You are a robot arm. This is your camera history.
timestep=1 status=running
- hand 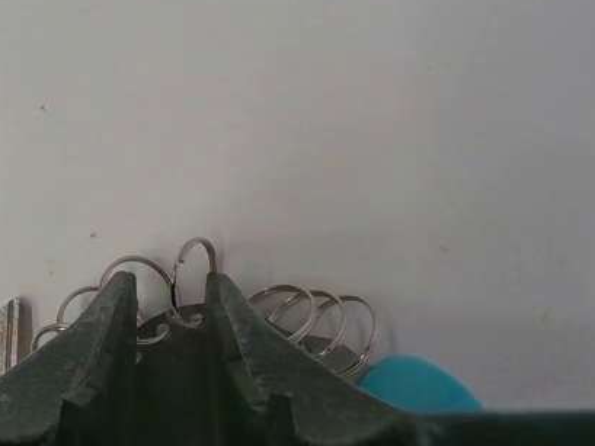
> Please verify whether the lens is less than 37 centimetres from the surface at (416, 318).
Yes.
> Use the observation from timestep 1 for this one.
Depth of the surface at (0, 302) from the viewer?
15.0 centimetres.
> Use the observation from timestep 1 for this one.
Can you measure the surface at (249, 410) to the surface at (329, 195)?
9.9 centimetres.
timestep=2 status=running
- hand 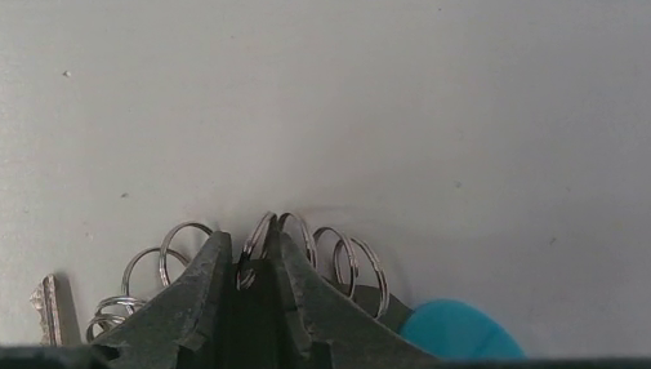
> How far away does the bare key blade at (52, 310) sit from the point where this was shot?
14.2 centimetres.
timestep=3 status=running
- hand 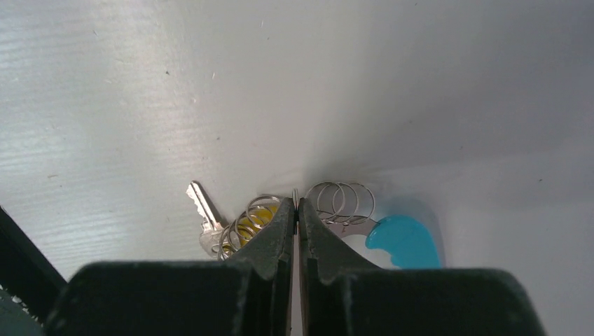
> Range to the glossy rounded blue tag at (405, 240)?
17.8 centimetres.
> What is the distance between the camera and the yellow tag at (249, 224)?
17.6 centimetres.
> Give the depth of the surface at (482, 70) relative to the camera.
13.6 centimetres.
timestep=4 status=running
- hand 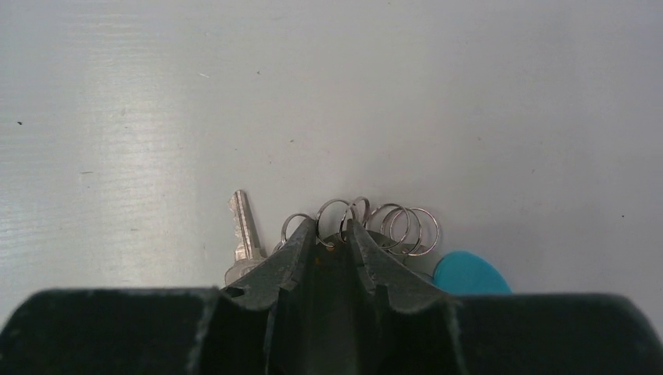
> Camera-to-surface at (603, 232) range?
17.5 centimetres.
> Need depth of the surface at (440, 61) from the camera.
17.4 centimetres.
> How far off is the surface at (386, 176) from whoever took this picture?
16.6 centimetres.
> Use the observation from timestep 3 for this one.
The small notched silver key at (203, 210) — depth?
17.4 centimetres.
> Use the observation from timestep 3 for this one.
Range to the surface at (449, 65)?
13.5 centimetres.
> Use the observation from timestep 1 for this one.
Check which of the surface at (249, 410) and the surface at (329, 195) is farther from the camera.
The surface at (329, 195).
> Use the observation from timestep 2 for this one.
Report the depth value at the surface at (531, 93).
17.3 centimetres.
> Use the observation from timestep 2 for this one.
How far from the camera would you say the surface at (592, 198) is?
17.5 centimetres.
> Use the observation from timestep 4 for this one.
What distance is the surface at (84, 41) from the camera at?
15.7 centimetres.
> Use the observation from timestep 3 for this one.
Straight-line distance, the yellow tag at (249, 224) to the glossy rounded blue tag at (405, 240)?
9.3 centimetres.
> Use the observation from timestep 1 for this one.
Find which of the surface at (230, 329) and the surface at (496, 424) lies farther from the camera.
The surface at (230, 329).
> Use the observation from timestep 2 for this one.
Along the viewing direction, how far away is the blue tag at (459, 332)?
15.6 centimetres.
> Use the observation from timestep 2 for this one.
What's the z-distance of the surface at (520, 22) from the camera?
17.3 centimetres.
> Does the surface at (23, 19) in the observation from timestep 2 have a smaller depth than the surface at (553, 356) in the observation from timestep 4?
No.
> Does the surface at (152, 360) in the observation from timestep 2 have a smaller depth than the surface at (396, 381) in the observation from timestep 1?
Yes.
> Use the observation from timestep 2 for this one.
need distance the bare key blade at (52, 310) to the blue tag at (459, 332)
11.1 centimetres.
